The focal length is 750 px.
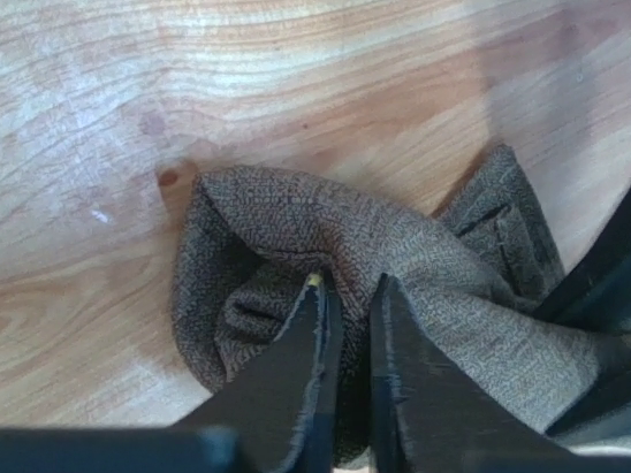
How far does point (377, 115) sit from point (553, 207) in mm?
80

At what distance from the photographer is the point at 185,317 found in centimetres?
15.8

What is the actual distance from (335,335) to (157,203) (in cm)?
5.9

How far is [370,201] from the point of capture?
0.525 feet

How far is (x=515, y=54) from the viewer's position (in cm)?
21.2

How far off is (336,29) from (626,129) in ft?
0.43

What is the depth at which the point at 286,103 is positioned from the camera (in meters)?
0.17

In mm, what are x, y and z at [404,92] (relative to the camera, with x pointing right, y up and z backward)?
(23, 37, -189)

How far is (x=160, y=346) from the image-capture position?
159 millimetres

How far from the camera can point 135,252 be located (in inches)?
6.00

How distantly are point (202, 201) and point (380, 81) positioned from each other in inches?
2.26

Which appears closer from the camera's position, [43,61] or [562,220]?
[43,61]

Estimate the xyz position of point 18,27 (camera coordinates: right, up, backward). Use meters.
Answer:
(-0.052, 0.037, -0.133)

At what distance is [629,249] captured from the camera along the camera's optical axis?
0.18 m

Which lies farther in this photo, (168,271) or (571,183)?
(571,183)

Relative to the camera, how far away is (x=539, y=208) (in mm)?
220

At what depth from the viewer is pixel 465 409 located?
0.08 meters

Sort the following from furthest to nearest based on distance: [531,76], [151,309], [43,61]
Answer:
[531,76] > [151,309] > [43,61]

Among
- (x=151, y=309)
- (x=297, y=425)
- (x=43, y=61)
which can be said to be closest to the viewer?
(x=297, y=425)

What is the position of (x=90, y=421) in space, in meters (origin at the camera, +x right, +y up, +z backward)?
(-0.044, -0.036, -0.152)

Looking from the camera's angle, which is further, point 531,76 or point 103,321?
point 531,76

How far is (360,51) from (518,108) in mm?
62
